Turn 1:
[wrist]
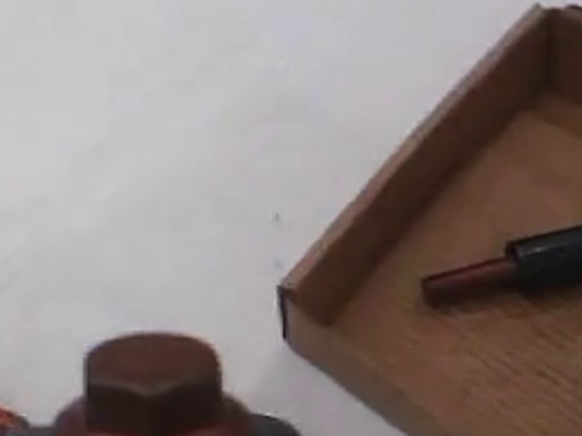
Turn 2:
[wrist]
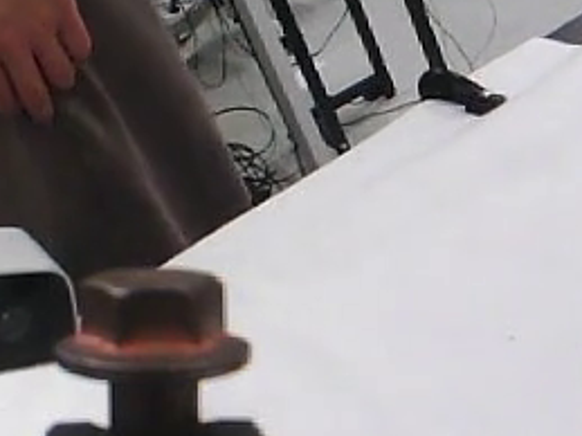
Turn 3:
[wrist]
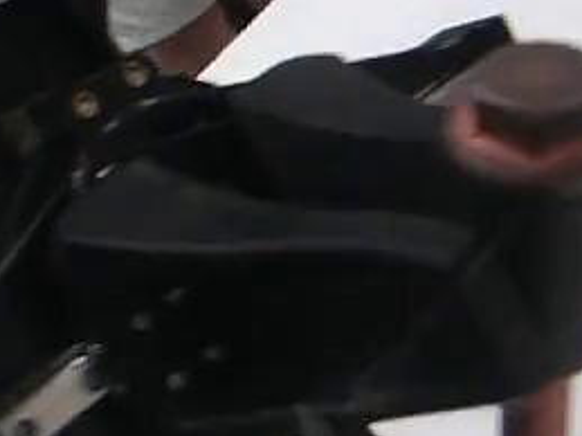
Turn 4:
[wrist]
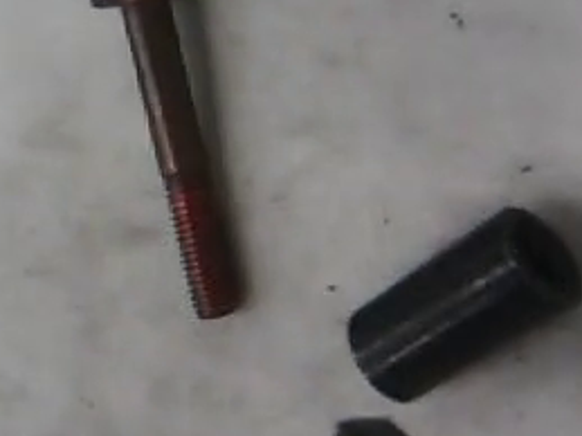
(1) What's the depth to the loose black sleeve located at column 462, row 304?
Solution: 17.2 centimetres
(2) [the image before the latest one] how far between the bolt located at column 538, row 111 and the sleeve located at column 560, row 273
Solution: 2.2 centimetres
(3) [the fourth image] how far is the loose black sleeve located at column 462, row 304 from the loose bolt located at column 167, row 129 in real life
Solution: 6.9 centimetres
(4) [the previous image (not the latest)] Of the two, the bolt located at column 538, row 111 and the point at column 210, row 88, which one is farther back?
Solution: the point at column 210, row 88
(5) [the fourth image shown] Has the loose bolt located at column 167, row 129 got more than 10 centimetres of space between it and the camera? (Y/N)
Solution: Y
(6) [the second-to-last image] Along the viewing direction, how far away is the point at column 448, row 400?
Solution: 14.9 centimetres
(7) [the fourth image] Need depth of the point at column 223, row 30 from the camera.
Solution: 21.2 centimetres
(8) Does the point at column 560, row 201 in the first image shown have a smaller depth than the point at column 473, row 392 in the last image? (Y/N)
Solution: N
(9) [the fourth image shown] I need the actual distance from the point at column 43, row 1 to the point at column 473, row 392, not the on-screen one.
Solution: 12.4 centimetres
